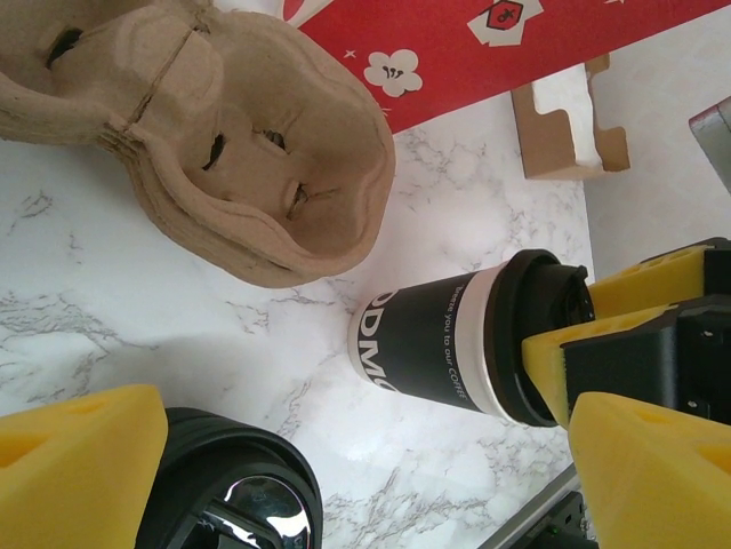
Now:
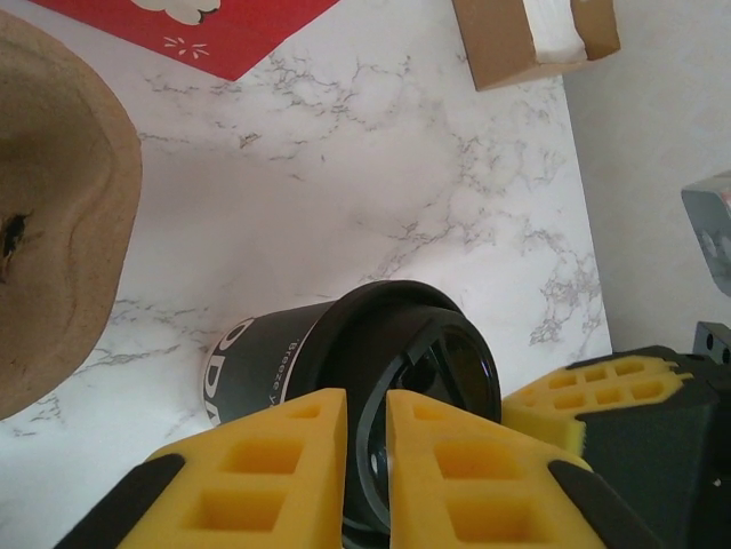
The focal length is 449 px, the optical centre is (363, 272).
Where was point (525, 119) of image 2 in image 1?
[556, 207]
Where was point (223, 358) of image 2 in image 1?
[381, 309]
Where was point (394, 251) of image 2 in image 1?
hidden
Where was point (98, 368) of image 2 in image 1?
[290, 302]
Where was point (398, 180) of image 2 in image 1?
[471, 228]
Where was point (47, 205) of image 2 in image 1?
[325, 179]
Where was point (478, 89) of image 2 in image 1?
[526, 177]
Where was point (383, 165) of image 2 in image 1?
[463, 215]
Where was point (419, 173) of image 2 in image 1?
[485, 227]
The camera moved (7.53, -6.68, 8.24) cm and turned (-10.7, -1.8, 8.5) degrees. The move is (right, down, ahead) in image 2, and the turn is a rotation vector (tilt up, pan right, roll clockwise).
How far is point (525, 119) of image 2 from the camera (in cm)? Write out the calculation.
Same point in image 1: (556, 207)
Lens distortion: small
Without the rotation = (556, 207) rotated by (10.7, 1.8, -8.5) degrees = (565, 85)
Disparity in x = 565 − 525 = 40 px
Pixels from centre = 565 − 363 = 202 px
Depth = (focal length × move right − pixels from centre × move ahead) / disparity = (449 × 7.53 − 202 × 8.24) / 40 = (3380.97 − 1664.48) / 40 = 1716.49 / 40 = 42.9 cm
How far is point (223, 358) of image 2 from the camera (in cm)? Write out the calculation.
Same point in image 1: (381, 309)
Lens distortion: small
Without the rotation = (381, 309) rotated by (10.7, 1.8, -8.5) degrees = (394, 221)
Disparity in x = 394 − 223 = 171 px
Pixels from centre = 394 − 363 = 31 px
Depth = (focal length × move right − pixels from centre × move ahead) / disparity = (449 × 7.53 − 31 × 8.24) / 171 = (3380.97 − 255.44) / 171 = 3125.53 / 171 = 18.3 cm
